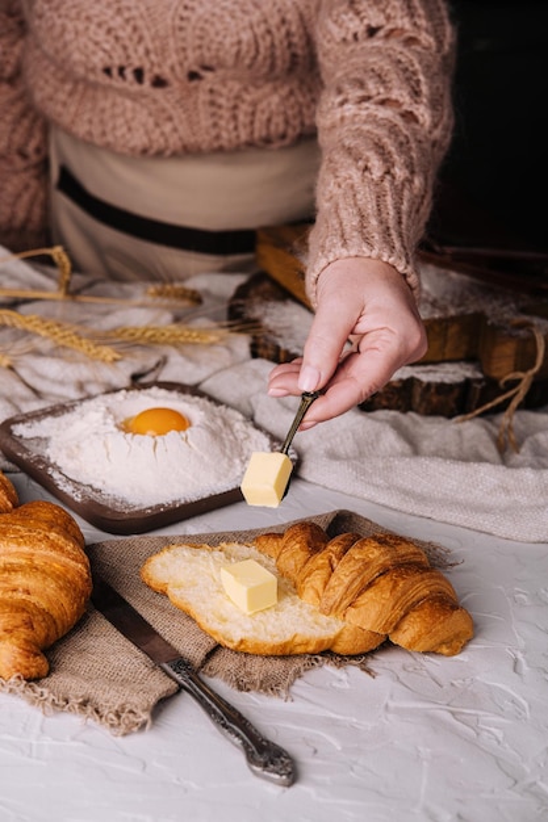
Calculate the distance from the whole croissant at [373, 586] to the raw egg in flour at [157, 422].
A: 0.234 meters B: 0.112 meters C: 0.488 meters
A
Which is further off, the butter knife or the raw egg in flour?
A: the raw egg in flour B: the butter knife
A
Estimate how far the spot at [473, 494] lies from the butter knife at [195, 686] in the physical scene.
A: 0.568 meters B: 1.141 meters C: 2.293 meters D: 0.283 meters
D
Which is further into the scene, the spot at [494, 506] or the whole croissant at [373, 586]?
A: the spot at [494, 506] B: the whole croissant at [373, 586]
A
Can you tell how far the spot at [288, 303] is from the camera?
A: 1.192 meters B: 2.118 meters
A
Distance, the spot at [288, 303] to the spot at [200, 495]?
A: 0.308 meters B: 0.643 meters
A
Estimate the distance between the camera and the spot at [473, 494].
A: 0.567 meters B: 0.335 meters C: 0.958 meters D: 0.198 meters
C
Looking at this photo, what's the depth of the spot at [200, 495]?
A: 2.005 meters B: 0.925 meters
B
